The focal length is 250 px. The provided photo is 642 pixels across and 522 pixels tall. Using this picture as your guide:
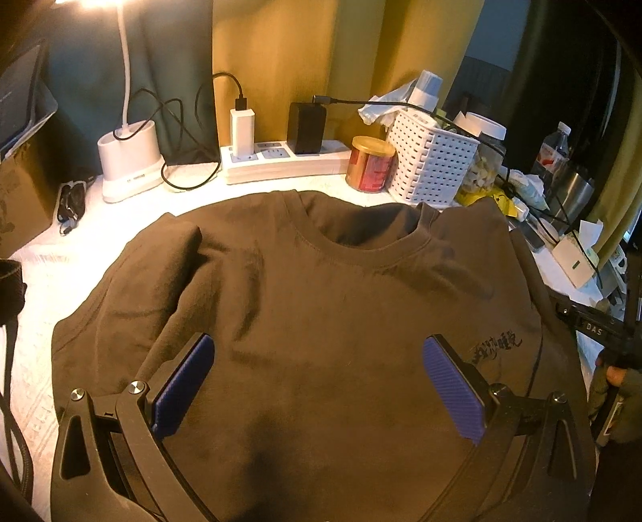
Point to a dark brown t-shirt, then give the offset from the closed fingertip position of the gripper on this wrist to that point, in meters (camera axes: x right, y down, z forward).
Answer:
[341,305], offset (0.018, -0.003, 0.057)

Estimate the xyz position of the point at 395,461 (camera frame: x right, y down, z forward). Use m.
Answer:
(0.049, 0.125, 0.115)

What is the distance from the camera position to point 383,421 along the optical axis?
13.4cm

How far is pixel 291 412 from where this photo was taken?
13.2 cm

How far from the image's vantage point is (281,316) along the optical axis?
0.572ft

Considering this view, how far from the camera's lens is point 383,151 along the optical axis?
0.270 m

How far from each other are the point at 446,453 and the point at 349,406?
0.083m

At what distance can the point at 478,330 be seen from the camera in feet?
0.600

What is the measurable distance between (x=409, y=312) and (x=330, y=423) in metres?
0.108

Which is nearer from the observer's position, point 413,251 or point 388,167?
point 413,251

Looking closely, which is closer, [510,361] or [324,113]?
[510,361]

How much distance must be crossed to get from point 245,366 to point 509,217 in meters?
0.437

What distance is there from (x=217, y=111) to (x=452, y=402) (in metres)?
0.366

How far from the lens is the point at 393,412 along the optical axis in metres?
0.138

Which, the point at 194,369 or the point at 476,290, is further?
the point at 476,290

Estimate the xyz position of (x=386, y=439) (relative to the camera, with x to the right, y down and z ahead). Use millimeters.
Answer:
(43, 112, 125)

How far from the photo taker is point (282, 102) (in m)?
0.272

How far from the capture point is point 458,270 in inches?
8.70

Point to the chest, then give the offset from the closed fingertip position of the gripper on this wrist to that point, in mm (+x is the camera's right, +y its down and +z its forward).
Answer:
(498, 345), offset (163, 39, 41)
